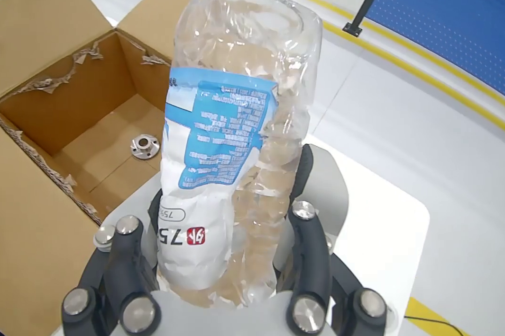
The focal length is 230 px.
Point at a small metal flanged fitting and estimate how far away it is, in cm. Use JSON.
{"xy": [144, 146], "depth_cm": 44.7}
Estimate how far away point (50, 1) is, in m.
0.332
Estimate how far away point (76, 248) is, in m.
0.224
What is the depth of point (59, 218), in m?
0.236
